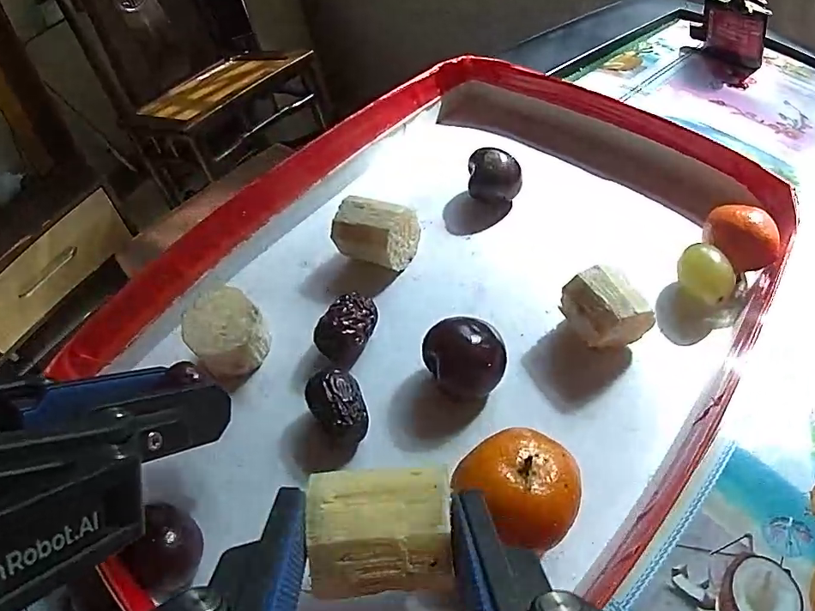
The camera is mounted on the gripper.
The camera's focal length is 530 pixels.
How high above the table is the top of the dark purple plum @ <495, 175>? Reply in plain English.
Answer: The top of the dark purple plum @ <495, 175> is 3.0 cm above the table.
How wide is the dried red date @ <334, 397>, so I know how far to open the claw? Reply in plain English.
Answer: The true width of the dried red date @ <334, 397> is 1.7 cm.
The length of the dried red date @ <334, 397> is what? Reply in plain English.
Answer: From one end to the other, the dried red date @ <334, 397> is roughly 2.7 cm.
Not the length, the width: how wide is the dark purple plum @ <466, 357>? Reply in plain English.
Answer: A grasp on the dark purple plum @ <466, 357> requires a jaw opening of about 2.7 cm.
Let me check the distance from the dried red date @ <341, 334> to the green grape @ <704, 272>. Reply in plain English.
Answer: The segment joining the dried red date @ <341, 334> and the green grape @ <704, 272> has a length of 14.0 cm.
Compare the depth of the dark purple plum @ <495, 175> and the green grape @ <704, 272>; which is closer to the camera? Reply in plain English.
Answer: Comparing the dark purple plum @ <495, 175> with the green grape @ <704, 272>, the nearer to the camera is the green grape.
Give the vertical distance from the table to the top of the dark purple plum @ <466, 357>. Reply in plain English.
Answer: Measured up from the table, the highest point of the dark purple plum @ <466, 357> is at 2.7 cm.
